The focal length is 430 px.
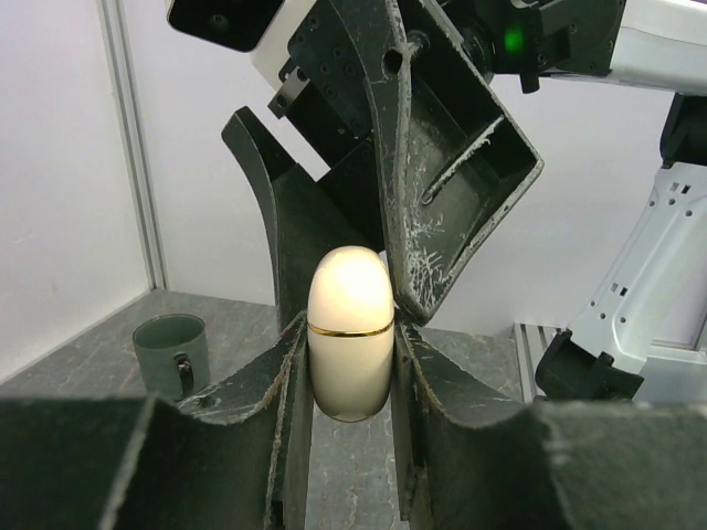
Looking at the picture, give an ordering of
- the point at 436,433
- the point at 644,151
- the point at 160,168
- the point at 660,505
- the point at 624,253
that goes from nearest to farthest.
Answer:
the point at 660,505 → the point at 436,433 → the point at 624,253 → the point at 644,151 → the point at 160,168

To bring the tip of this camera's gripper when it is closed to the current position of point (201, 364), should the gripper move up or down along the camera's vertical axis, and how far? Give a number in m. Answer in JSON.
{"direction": "down", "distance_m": 0.111}

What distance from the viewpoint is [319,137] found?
0.720ft

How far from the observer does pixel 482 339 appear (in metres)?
0.722

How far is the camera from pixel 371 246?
0.224 metres

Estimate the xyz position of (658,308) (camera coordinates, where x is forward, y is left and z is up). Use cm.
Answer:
(39.3, -27.5, -3.8)

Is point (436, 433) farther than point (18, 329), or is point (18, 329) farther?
point (18, 329)

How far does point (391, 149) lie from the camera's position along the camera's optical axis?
13.5 cm

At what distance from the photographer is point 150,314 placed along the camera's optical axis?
787mm

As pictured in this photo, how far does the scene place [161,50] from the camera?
743 millimetres

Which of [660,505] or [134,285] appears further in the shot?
[134,285]

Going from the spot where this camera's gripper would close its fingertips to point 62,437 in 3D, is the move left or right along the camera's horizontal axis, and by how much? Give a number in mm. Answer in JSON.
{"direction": "left", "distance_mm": 20}

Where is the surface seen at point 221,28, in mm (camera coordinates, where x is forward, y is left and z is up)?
(196, 63, 109)

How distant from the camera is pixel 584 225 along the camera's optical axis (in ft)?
2.243

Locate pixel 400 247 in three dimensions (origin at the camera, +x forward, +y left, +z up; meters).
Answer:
(0.126, -0.012, 0.006)

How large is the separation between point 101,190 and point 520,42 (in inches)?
30.06

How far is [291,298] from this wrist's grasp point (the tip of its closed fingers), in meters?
0.045

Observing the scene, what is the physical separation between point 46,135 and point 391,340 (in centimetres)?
76.1

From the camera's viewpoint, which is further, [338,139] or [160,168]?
[160,168]

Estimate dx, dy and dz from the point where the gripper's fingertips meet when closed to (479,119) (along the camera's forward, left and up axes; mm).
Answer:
(8, -46, 72)

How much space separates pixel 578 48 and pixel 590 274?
1.809ft

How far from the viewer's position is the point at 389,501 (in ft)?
1.431

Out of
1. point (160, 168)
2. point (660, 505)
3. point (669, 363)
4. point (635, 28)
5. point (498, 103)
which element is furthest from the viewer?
point (160, 168)

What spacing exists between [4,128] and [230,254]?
391 mm

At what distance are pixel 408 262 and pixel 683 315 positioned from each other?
0.765m

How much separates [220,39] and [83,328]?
0.725m

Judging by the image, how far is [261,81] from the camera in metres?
0.721
